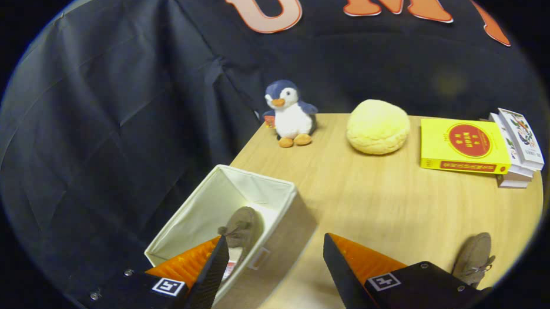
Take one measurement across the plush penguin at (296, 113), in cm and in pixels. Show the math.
Real size ≈ 16.3 cm
Edge pixels: (264, 112), (314, 115)
Size in the image = √((314 - 264)² + (115 - 112)²) = 50 px
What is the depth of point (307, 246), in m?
0.354
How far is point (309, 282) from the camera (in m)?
0.289
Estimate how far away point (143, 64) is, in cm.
60.5
